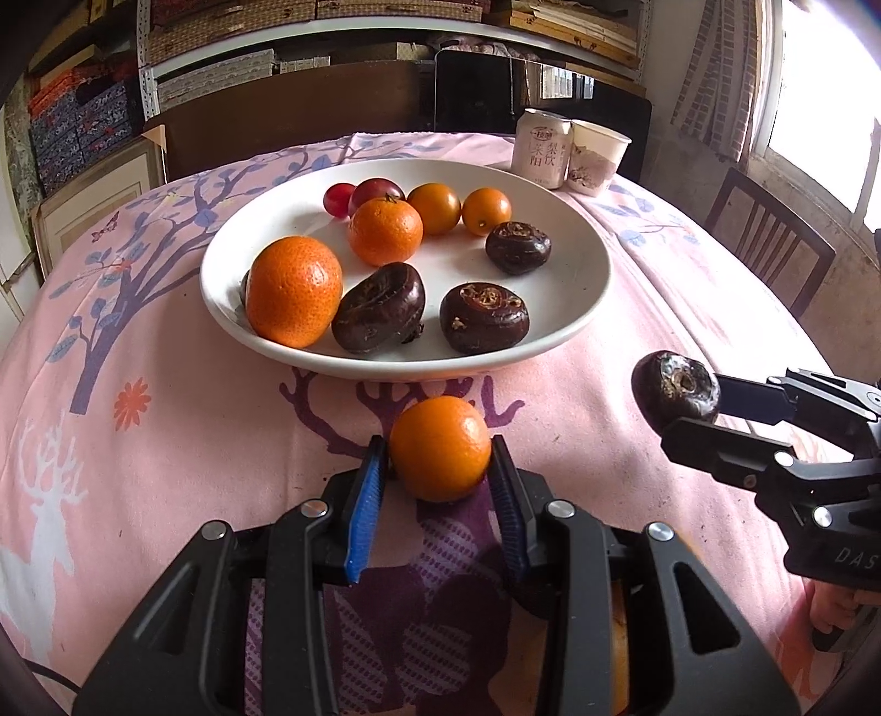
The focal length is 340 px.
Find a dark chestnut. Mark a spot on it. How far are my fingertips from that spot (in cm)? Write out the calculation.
Where the fingertips would meet: pixel (435, 450), depth ≈ 13.1 cm
Dark chestnut: pixel (482, 316), depth ≈ 14.2 cm
Ahead = object depth - fingertip depth = 14.2 - 13.1 = 1.1 cm
Right of the fingertips ≈ 2.0 cm
Down from the fingertips ≈ -5.4 cm
Straight-line distance = √(ahead² + right² + down²) = √(1.1² + 2.0² + (-5.4)²) = 5.9 cm
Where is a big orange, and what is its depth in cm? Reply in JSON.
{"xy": [295, 279], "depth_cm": 11.4}
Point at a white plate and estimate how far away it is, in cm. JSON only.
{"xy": [561, 294], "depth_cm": 18.8}
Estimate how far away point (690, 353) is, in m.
0.18
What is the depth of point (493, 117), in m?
0.88
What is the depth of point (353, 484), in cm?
9.1
